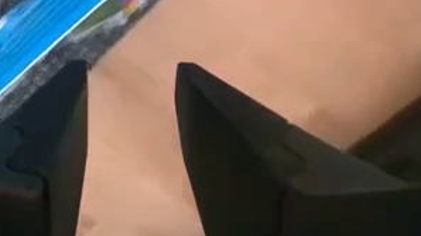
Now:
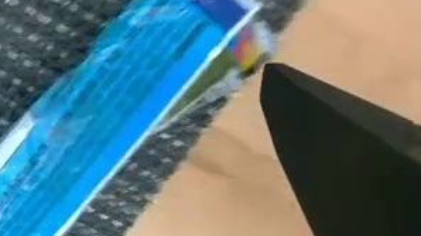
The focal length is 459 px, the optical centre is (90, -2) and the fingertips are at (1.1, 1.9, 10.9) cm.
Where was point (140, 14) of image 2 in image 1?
out of view
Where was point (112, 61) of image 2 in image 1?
out of view
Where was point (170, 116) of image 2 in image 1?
[79, 31]
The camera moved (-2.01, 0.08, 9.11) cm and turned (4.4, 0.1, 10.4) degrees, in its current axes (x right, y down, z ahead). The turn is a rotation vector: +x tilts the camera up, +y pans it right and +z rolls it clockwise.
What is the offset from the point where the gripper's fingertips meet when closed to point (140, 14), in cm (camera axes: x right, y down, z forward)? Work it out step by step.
In image 1: out of view, so can't triangulate
Depth ≈ 11.3 cm
Right of the camera = (x − centre x) × depth ÷ focal length = (140 − 90) × 11.3 ÷ 459 = 1.2 cm
Down from the camera = (y − centre y) × depth ÷ focal length = (14 − (-2)) × 11.3 ÷ 459 = 0.4 cm
Offset = (right, down, depth) − fingertips = (1.2, 0.4, 11.3) − (1.1, 1.9, 10.9) = (0.1, -1.5, 0.4) cm
If I closed now, would that point be between the fingertips? maybe
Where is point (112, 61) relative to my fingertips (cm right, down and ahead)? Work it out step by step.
In image 1: out of view, so can't triangulate
Depth ≈ 11.1 cm
Right of the camera = (x − centre x) × depth ÷ focal length = (112 − 90) × 11.1 ÷ 459 = 0.5 cm
Down from the camera = (y − centre y) × depth ÷ focal length = (61 − (-2)) × 11.1 ÷ 459 = 1.5 cm
Offset = (right, down, depth) − fingertips = (0.5, 1.5, 11.1) − (1.1, 1.9, 10.9) = (-0.6, -0.4, 0.2) cm
If I closed now, would that point be between the fingertips? yes
